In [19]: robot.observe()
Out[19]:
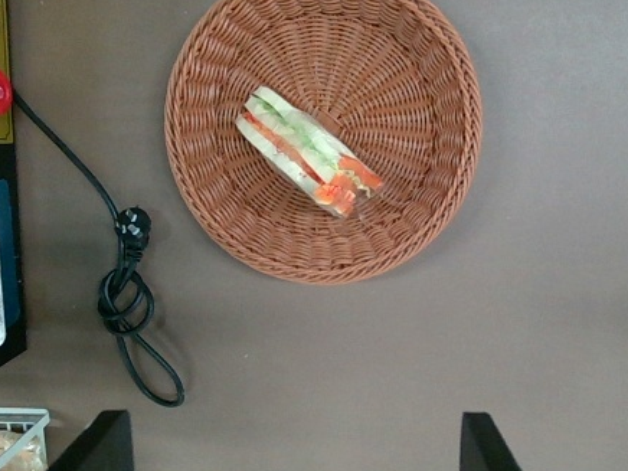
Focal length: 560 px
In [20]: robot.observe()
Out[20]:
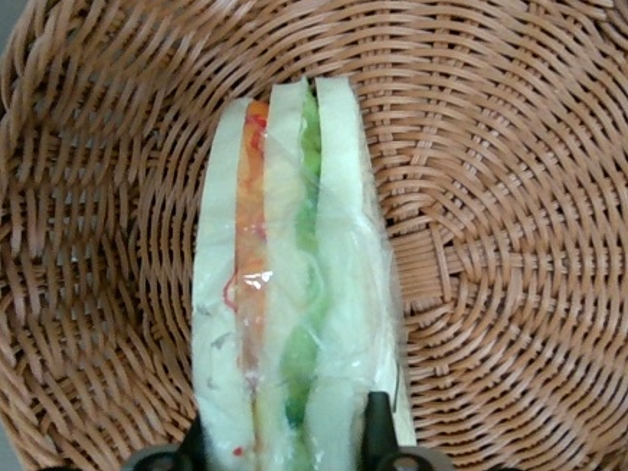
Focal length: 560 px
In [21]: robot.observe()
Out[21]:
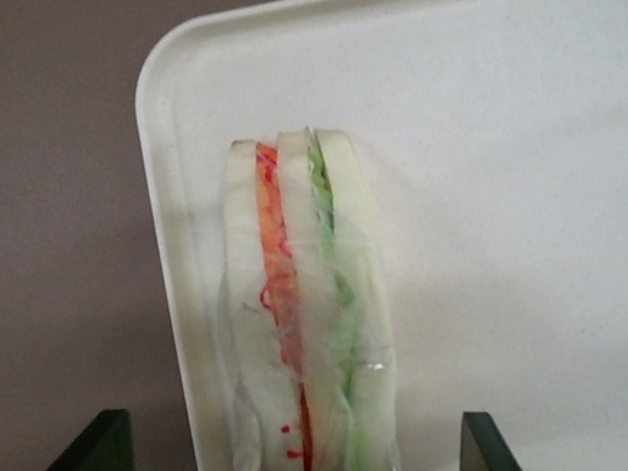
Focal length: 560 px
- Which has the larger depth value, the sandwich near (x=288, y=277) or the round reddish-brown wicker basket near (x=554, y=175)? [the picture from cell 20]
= round reddish-brown wicker basket
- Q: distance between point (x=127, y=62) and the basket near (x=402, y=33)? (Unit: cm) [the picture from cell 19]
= 27.7
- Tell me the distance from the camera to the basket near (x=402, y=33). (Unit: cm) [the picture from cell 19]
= 52.0
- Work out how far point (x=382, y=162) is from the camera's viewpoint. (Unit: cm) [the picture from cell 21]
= 22.2
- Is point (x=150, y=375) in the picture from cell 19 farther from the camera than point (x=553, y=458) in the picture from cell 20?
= yep
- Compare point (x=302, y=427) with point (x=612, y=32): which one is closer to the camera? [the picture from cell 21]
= point (x=302, y=427)
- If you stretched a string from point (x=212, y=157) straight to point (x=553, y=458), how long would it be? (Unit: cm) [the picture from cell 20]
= 17.0
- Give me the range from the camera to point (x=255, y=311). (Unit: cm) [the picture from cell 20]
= 13.2
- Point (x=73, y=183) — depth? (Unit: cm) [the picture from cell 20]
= 20.5
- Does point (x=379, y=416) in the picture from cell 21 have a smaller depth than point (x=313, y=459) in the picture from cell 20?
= nope
